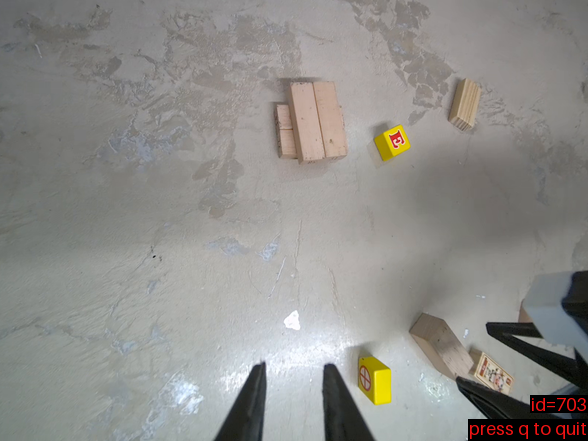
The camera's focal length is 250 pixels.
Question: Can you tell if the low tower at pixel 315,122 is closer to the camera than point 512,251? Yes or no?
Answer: yes

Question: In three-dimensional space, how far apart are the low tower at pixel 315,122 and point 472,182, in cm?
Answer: about 24.6 cm

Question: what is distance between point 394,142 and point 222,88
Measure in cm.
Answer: about 19.7 cm

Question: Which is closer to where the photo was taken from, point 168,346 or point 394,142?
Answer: point 168,346

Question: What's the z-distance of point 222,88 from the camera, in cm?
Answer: about 25.1 cm

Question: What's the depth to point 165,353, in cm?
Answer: about 21.9 cm

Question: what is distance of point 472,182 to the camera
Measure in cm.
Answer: about 33.6 cm

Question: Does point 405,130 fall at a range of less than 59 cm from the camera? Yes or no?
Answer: yes

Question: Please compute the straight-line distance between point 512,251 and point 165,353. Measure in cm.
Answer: about 44.2 cm

